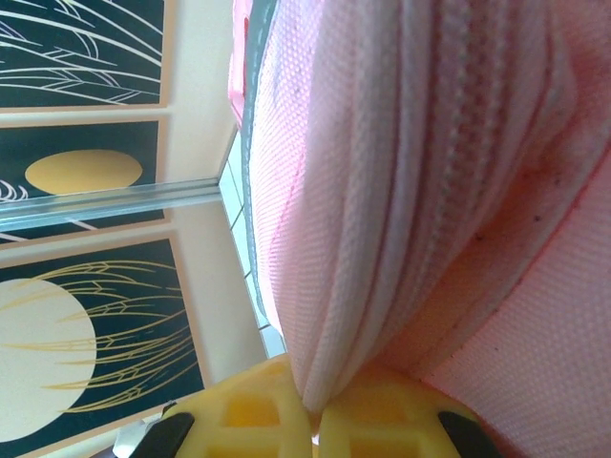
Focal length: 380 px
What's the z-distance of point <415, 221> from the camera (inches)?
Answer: 2.5 inches.
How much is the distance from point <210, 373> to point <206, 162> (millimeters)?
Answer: 409 millimeters.
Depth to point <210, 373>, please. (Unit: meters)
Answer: 0.716 meters.
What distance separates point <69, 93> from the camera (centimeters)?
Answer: 48.0 centimeters.
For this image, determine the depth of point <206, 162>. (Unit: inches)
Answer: 29.5 inches.
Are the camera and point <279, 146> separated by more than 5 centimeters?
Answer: Yes.
